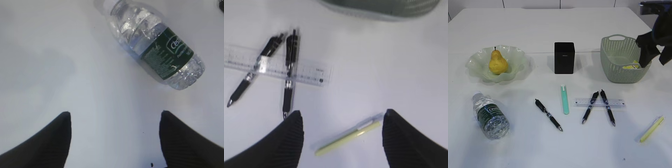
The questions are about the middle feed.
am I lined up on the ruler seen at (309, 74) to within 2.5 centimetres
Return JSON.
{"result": false}

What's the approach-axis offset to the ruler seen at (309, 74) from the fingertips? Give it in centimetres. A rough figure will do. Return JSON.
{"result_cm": 16}

